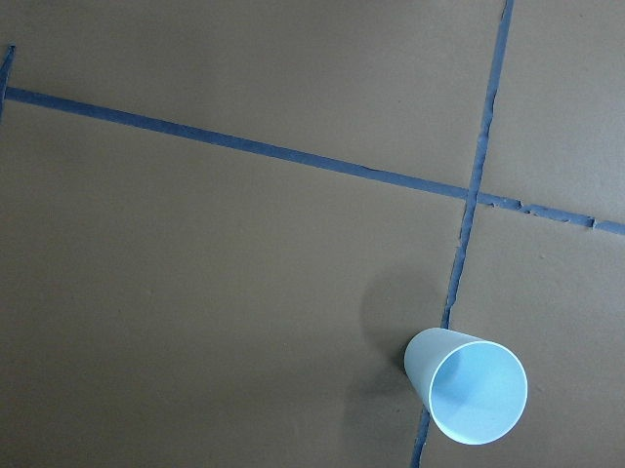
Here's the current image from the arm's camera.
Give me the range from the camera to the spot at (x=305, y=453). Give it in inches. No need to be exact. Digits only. 16
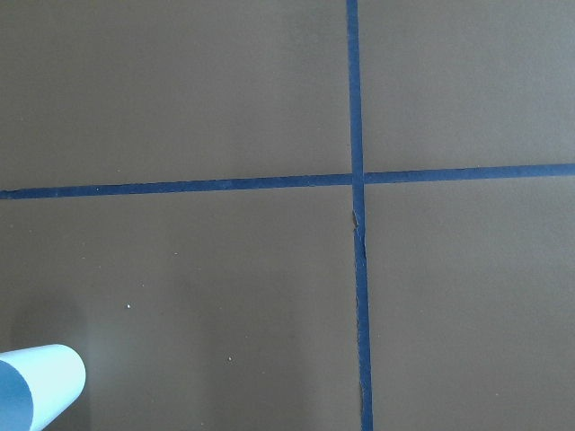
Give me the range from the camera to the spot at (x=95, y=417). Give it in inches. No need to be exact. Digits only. 15
